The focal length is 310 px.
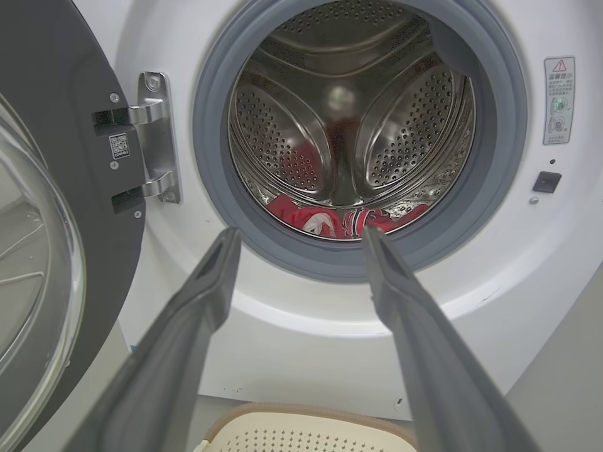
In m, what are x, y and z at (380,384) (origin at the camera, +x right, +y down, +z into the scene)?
(0.124, 0.251, 0.493)

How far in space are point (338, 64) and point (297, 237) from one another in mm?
382

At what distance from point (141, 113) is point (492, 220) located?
15.20 inches

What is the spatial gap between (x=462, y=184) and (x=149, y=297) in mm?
438

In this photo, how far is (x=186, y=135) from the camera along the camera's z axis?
0.332 metres

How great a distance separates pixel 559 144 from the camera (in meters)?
0.297

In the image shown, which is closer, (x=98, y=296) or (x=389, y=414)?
(x=98, y=296)

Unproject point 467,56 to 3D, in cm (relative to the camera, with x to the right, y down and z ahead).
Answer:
(16.7, -17.1, 30.1)

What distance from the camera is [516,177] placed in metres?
0.322

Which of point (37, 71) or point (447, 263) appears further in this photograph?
point (447, 263)

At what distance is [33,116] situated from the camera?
210 mm

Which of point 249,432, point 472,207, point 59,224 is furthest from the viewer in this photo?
point 249,432

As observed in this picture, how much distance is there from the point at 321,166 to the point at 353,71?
0.218 metres

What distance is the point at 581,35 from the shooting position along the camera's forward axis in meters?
0.246

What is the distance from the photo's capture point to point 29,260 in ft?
0.761

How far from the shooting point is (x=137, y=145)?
11.47 inches

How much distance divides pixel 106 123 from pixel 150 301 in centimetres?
26.2

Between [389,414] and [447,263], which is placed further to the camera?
[389,414]

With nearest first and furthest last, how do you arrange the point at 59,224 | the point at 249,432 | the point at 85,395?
1. the point at 59,224
2. the point at 249,432
3. the point at 85,395

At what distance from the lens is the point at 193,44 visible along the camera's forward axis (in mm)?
286

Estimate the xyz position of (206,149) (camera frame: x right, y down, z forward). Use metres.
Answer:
(-0.103, -0.083, 0.336)

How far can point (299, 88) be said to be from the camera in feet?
2.102

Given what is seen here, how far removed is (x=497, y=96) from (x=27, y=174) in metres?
0.359
